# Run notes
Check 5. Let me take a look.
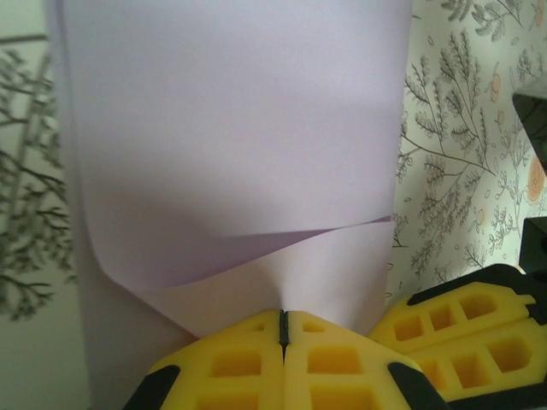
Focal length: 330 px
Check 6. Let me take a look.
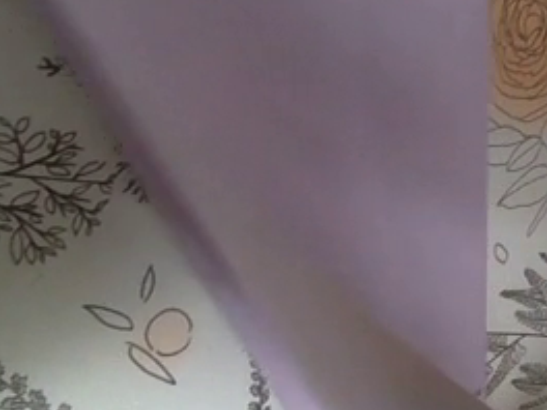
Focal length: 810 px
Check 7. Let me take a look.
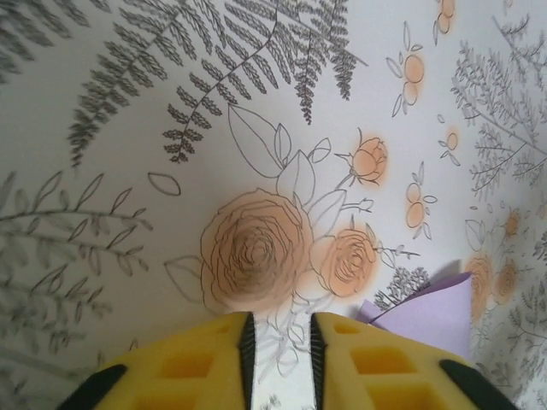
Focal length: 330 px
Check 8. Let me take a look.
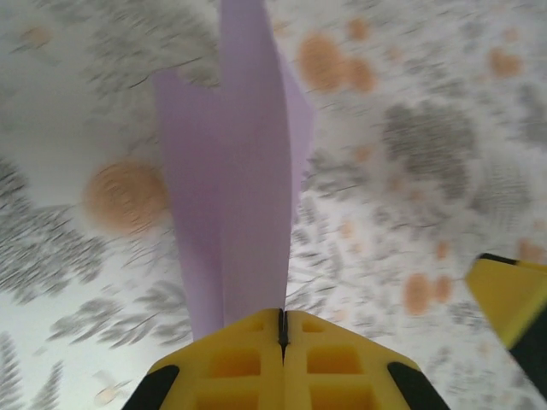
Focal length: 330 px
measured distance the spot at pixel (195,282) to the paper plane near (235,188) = 6.4 centimetres.
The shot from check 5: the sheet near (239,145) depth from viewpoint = 8.1 centimetres.
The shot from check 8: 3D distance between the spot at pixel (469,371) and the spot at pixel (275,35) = 37.8 centimetres.
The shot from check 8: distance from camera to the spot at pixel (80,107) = 17.1 centimetres.
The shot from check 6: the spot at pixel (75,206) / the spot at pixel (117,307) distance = 1.6 centimetres.
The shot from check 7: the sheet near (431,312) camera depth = 16.2 centimetres.
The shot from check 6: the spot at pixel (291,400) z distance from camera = 13.8 centimetres.
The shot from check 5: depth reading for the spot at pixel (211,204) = 7.8 centimetres.
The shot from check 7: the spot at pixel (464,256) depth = 17.7 centimetres.
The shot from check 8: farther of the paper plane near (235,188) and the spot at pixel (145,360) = The paper plane near (235,188).
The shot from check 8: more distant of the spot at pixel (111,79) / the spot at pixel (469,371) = The spot at pixel (469,371).
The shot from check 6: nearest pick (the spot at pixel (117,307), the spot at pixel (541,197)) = The spot at pixel (117,307).
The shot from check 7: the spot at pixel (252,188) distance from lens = 10.0 centimetres.
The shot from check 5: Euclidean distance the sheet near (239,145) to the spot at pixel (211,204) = 1.6 centimetres.
